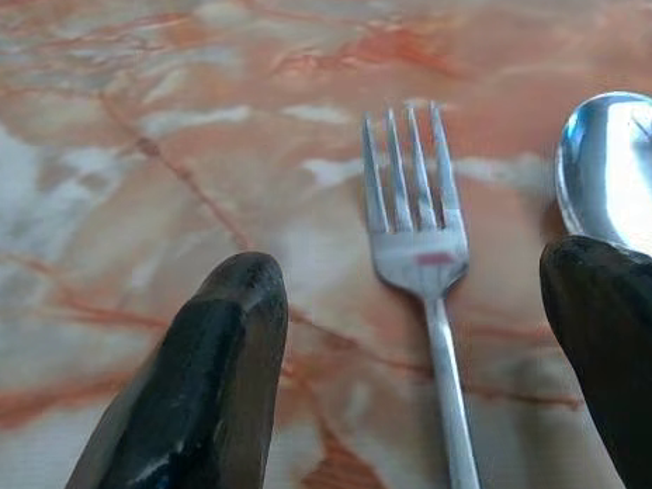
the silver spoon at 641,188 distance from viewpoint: 0.121 metres
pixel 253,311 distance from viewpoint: 0.084 metres
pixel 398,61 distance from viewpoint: 0.199 metres
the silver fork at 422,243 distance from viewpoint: 0.141 metres
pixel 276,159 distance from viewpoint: 0.174 metres
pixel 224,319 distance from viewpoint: 0.077 metres
